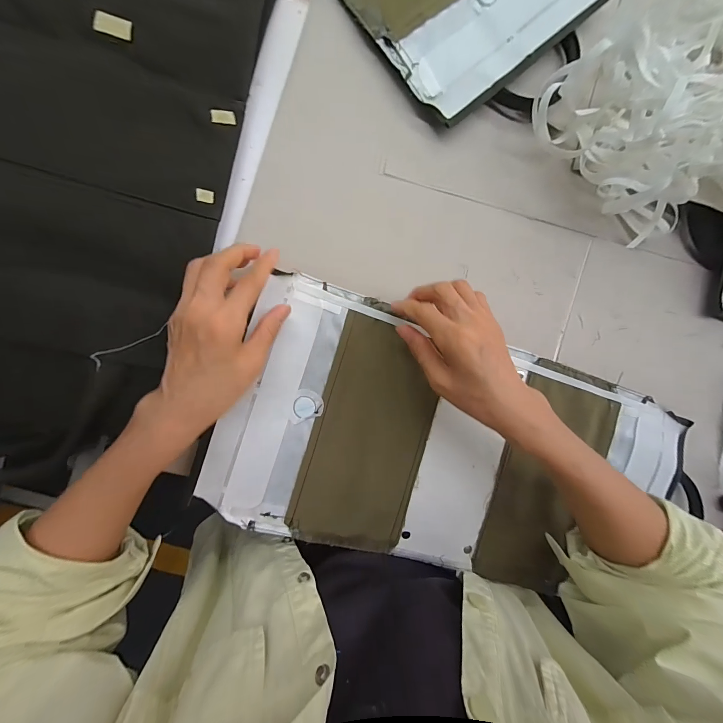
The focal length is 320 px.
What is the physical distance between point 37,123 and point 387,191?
0.30 meters

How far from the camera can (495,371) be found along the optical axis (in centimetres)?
24.5

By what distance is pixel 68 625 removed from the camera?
0.708ft

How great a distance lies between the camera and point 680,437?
38.4 centimetres

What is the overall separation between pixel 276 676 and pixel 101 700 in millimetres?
98

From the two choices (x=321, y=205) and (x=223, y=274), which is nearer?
(x=223, y=274)

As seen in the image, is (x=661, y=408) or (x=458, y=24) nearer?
(x=458, y=24)

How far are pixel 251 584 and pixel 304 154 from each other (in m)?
0.40

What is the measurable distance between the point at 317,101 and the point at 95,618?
0.47 meters

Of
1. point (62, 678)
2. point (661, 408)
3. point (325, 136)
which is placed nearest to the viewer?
point (62, 678)

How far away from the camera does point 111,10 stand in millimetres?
273

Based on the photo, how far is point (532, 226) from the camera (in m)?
0.35

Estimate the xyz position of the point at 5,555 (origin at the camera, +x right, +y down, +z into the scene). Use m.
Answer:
(-0.237, 0.129, 0.213)

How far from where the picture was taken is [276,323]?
10.90 inches

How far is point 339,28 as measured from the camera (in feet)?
1.02

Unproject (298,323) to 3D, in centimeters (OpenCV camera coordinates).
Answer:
(-6.1, -3.7, 31.1)

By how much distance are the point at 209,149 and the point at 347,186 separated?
13.0cm

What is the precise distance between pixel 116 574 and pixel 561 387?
1.493 feet

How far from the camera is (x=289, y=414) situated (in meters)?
0.31

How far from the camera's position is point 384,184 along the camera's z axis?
1.083 feet

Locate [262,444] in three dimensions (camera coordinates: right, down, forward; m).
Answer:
(-0.094, 0.079, 0.306)

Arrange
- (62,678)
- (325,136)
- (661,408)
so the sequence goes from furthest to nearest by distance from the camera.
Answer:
(661,408) → (325,136) → (62,678)

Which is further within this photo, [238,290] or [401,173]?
[401,173]
